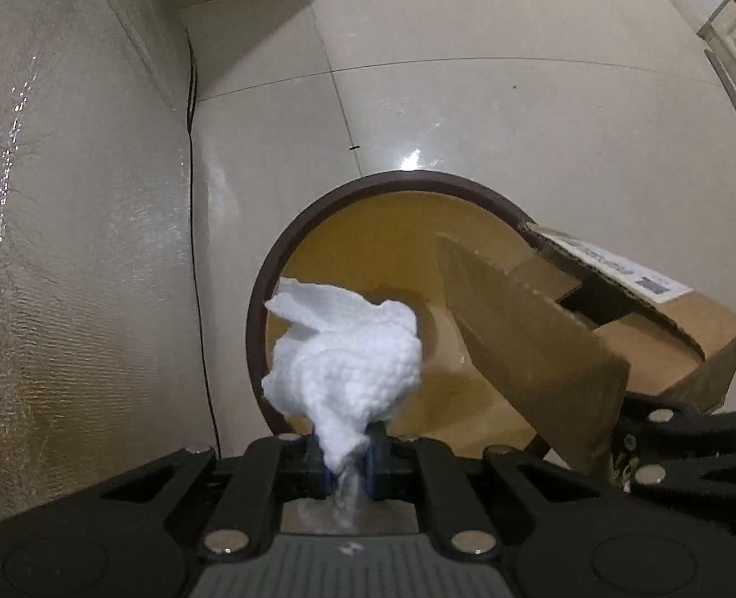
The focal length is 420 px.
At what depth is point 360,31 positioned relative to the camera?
2.150ft

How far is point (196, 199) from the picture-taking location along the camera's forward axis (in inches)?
22.32

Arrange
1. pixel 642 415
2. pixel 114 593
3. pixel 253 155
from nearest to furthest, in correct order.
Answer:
pixel 114 593 → pixel 642 415 → pixel 253 155

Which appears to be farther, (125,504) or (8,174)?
(8,174)

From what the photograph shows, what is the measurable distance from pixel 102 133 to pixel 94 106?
2.8cm

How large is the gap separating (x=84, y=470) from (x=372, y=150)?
21.60 inches

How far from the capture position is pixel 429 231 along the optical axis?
37.2 centimetres

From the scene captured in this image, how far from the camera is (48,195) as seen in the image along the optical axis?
216 millimetres

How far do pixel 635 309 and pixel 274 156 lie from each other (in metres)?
0.550

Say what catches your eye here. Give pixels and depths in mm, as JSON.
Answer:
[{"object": "round bin", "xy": [289, 244], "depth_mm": 285}, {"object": "crumpled white paper towel", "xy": [345, 362], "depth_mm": 125}, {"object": "box", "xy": [631, 339], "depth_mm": 136}, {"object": "shiny embossed wall panel", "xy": [42, 249], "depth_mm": 207}]

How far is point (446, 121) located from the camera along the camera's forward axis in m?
0.621

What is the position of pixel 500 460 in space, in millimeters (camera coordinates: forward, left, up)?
(88, -31, -37)

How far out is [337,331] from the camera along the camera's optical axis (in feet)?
0.453

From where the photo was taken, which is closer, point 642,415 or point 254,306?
point 642,415

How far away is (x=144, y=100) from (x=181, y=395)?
1.118ft

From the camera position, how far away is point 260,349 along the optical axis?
0.888ft

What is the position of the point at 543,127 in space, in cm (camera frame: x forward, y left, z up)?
(63.4, -30.3, 29.7)

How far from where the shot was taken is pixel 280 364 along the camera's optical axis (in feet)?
0.440
